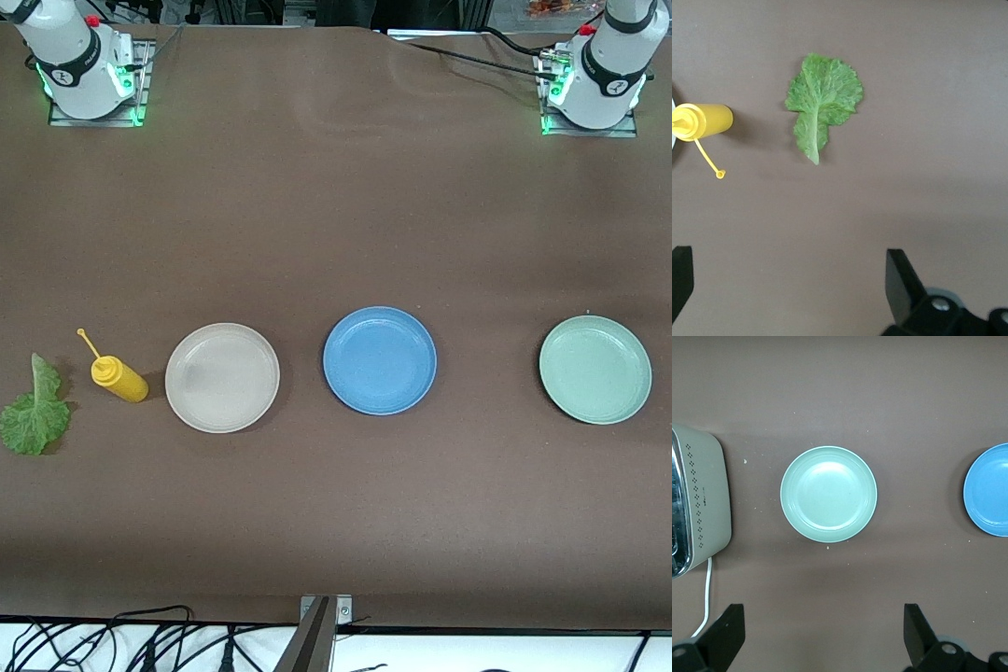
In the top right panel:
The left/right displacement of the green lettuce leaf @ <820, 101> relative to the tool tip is 2.5 cm to the right.
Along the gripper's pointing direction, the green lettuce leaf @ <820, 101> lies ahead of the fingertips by 37.4 cm.
